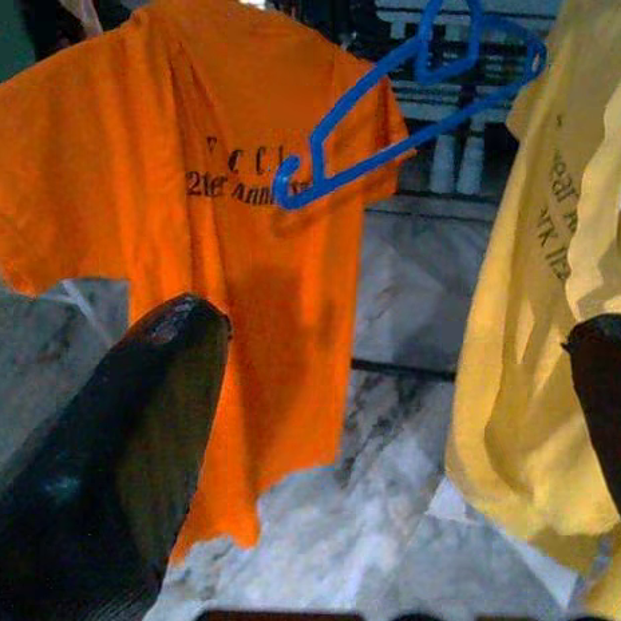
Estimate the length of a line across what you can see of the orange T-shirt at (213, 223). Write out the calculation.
True size ≈ 46.5 cm
Edges: (93, 38), (342, 422)
Size in the image = √((342 - 93)² + (422 - 38)²) = 458 px
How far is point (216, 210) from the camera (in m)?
0.468
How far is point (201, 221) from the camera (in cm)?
45.4
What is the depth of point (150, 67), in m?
0.394
